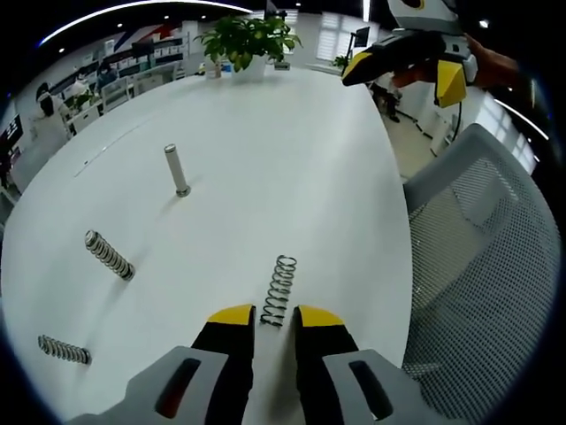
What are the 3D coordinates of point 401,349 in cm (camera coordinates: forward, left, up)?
(9.9, -10.0, -10.4)

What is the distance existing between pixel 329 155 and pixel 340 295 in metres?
0.197

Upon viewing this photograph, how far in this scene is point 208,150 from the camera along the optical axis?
240 millimetres

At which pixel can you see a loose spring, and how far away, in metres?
(279, 289), 0.131 metres

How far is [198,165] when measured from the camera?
0.713 ft

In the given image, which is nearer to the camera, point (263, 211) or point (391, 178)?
point (263, 211)

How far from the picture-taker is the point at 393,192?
0.708 feet

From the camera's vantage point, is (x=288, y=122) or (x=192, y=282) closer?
(x=192, y=282)

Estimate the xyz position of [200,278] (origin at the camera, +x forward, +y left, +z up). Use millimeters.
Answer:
(130, 60, -45)

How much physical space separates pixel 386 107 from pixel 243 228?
452.6 cm

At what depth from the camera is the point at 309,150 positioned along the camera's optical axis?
0.838 feet

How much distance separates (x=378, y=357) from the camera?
48 mm

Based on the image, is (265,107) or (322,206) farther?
(265,107)

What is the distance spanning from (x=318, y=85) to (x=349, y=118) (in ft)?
1.508

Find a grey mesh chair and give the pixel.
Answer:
[478,266]

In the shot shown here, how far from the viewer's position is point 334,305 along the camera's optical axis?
12.5cm

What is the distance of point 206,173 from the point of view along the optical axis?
0.677 feet

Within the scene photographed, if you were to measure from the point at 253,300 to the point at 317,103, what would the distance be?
1.688ft

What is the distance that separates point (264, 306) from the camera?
12.2 centimetres
